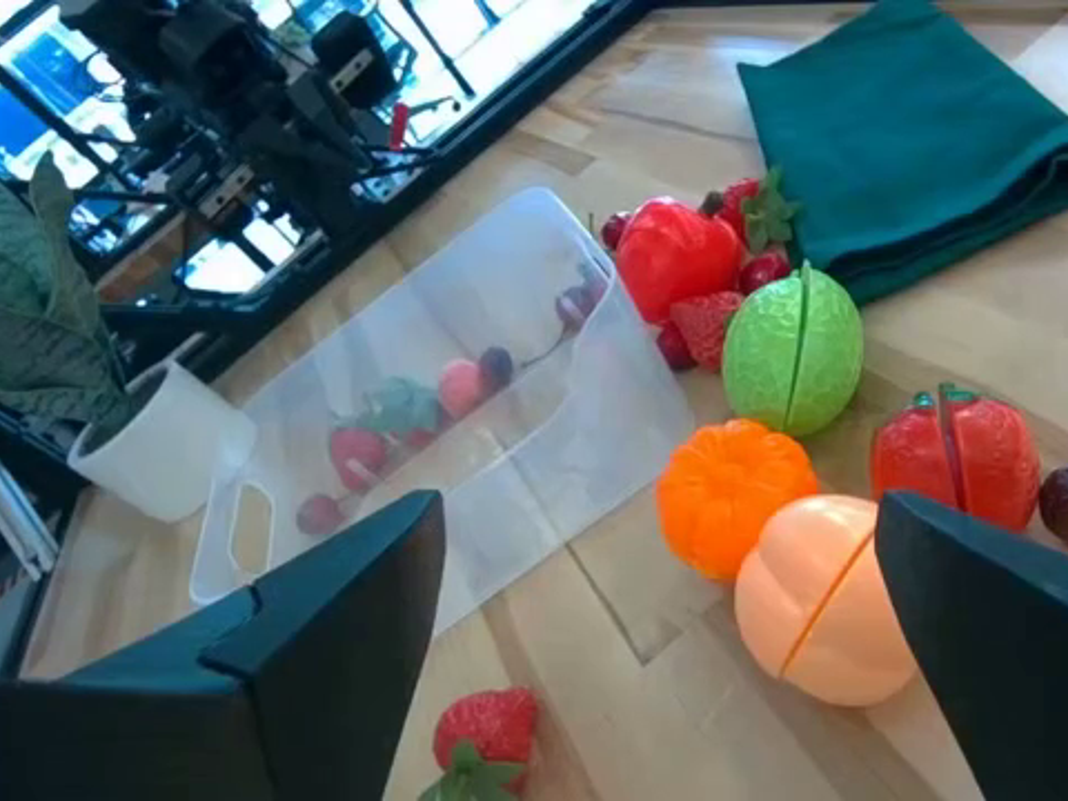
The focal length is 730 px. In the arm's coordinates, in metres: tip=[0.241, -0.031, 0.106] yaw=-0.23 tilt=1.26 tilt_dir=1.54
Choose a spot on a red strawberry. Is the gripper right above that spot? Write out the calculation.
Red strawberry: pixel (486, 730)
Going straight down, the gripper lands at: (910, 783)
Gap right in the picture ≈ -0.116 m
Gap up in the picture ≈ 0.028 m
Picture right, in the arm's axes = (cos(yaw), sin(yaw)) = (cos(-0.23), sin(-0.23)) = (0.974, -0.228)
Picture up, in the arm's axes = (-sin(yaw), cos(yaw)) = (0.228, 0.974)
Move = gap right * picture right + gap up * picture up = -0.116 * (0.974, -0.228) + 0.028 * (0.228, 0.974) = (-0.107, 0.054) m
Goal = tip + move = (0.241, -0.031) + (-0.107, 0.054) = (0.134, 0.023) m
Length of the move = sqrt((-0.107)^2 + 0.054^2) = 0.120 m
Lined up (within 0.02 m)? 0.120 >= 0.02, so no
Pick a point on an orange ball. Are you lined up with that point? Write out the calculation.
Orange ball: pixel (737, 475)
Going straight down, the gripper lands at: (910, 783)
Gap right in the picture ≈ -0.018 m
Gap up in the picture ≈ 0.083 m
Picture right, in the arm's axes = (cos(yaw), sin(yaw)) = (cos(-0.23), sin(-0.23)) = (0.974, -0.228)
Picture up, in the arm's axes = (-sin(yaw), cos(yaw)) = (0.228, 0.974)
Move = gap right * picture right + gap up * picture up = -0.018 * (0.974, -0.228) + 0.083 * (0.228, 0.974) = (0.001, 0.085) m
Goal = tip + move = (0.241, -0.031) + (0.001, 0.085) = (0.242, 0.054) m
Length of the move = sqrt(0.001^2 + 0.085^2) = 0.085 m
Lined up (within 0.02 m)? 0.085 >= 0.02, so no
